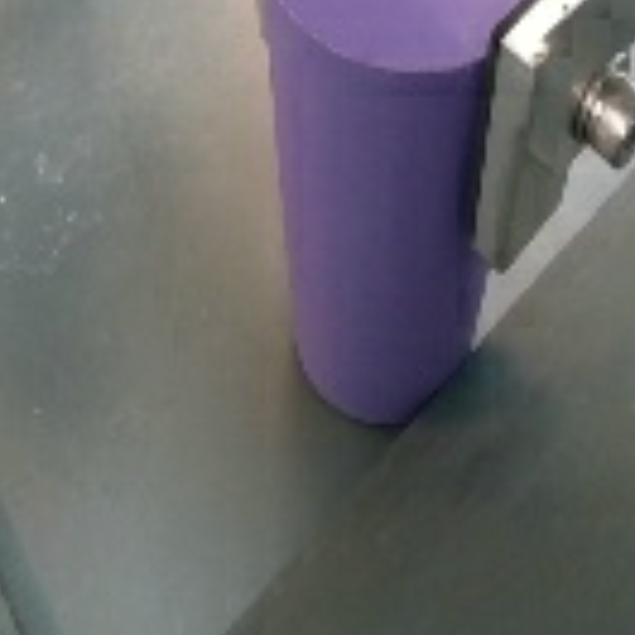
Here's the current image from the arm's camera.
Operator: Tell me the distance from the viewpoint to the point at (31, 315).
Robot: The point at (31, 315) sits about 22.0 cm away.
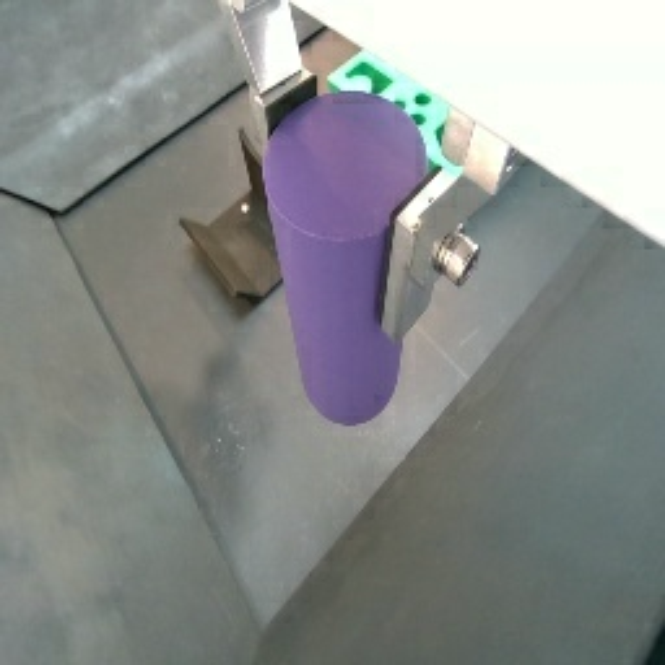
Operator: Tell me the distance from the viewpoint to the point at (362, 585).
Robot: The point at (362, 585) sits about 27.9 cm away.
